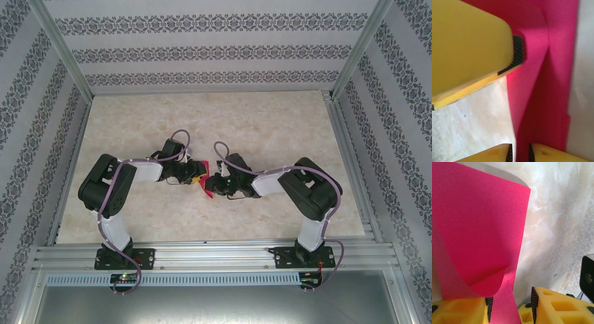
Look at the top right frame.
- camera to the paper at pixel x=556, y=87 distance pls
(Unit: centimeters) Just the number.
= 7.9
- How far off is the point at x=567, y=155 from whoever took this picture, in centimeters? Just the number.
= 7.3
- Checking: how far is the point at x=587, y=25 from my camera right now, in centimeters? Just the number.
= 6.6
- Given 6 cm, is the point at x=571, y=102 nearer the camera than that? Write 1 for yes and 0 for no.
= 0
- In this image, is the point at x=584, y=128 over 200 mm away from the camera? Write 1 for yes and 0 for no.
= 0
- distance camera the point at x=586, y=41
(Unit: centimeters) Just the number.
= 6.7
